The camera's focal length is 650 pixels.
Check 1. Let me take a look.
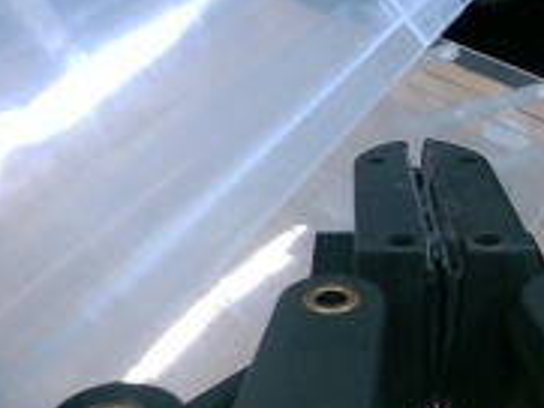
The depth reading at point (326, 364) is 66 mm.
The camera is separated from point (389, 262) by 83 mm.
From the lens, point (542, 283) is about 77 mm away.
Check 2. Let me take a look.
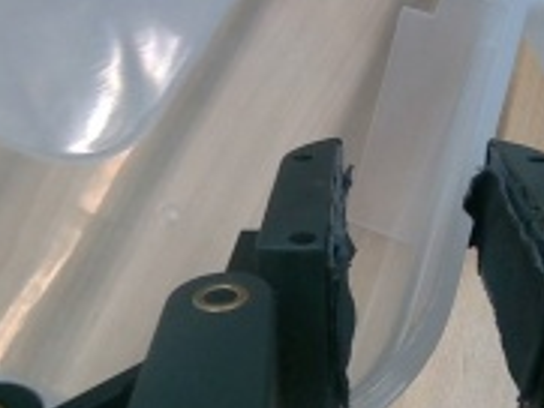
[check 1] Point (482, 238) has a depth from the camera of 84 mm.
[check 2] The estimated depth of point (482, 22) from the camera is 109 mm.
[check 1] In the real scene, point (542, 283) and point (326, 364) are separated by 30 mm, point to point.
